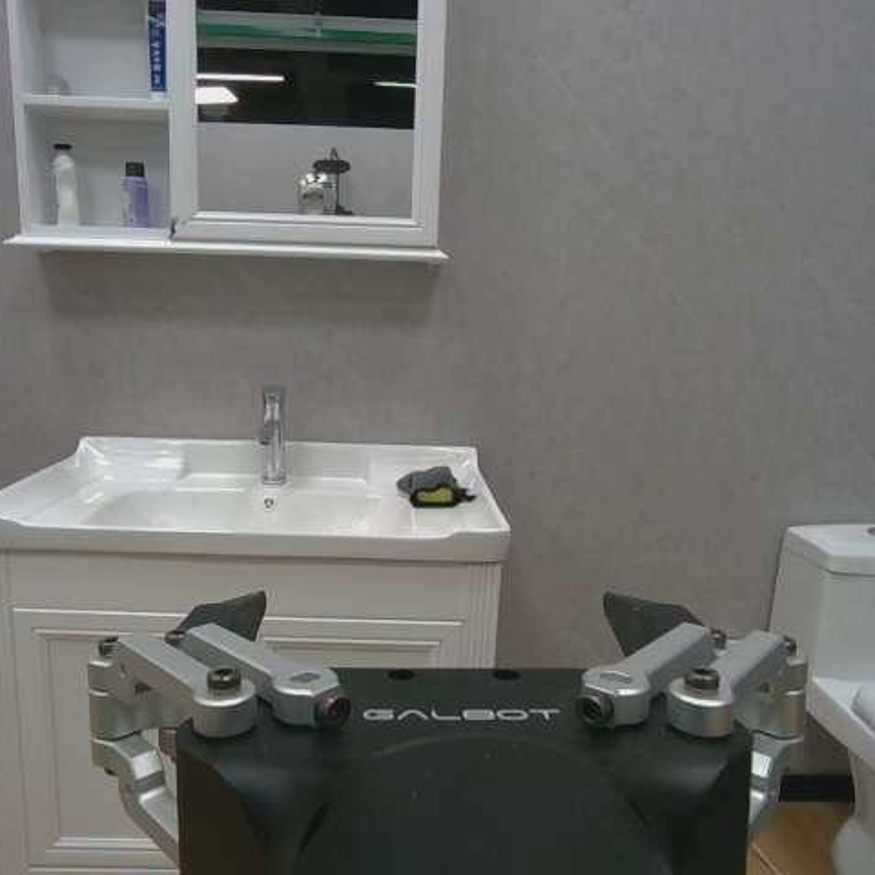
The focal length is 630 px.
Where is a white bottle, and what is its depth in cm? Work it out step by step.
Pixel: (64, 168)
Edges: (61, 142), (68, 224)
Apparent span = sqrt((68 - 61)**2 + (224 - 142)**2) = 82 px
Actual span ~ 14.6 cm
Depth = focal length * actual span / apparent span = 630 * 14.6 / 82 = 112.2 cm
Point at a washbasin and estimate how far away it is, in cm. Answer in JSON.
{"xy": [128, 493], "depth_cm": 114.5}
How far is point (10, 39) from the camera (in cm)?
105.4
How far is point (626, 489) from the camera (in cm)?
133.1
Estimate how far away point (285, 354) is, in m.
1.253
